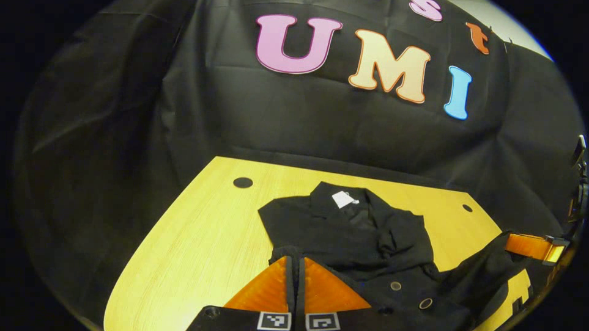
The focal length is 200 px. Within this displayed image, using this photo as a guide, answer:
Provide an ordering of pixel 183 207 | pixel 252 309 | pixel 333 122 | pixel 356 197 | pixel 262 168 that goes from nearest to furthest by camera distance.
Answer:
pixel 252 309, pixel 183 207, pixel 356 197, pixel 262 168, pixel 333 122

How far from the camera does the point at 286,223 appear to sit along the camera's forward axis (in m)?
0.35

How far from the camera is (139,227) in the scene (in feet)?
1.70

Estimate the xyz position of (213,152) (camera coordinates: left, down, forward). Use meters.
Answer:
(0.353, -0.066, 0.797)

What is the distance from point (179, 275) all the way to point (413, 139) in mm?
895

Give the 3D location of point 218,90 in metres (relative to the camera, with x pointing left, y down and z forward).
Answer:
(0.293, -0.333, 0.654)

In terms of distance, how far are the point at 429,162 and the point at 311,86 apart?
649 millimetres

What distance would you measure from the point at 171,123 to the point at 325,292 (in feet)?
2.69

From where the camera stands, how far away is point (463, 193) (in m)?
0.63

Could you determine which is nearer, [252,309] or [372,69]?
[252,309]

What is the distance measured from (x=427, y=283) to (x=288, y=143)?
680mm

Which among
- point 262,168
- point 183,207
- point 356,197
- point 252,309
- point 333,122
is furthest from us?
point 333,122

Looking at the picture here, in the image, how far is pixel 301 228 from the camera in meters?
0.35

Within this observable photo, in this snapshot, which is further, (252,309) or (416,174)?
(416,174)

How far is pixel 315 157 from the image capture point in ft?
2.55

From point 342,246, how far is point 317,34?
72.8 centimetres

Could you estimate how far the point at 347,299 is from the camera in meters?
0.07

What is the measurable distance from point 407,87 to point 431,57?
220 mm

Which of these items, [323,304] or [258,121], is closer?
[323,304]

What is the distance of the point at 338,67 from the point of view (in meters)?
0.59

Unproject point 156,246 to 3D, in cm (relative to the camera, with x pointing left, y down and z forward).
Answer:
(24.3, 15.5, 24.7)

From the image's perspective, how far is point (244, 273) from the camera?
24.6cm

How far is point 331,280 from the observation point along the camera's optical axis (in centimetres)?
9.7
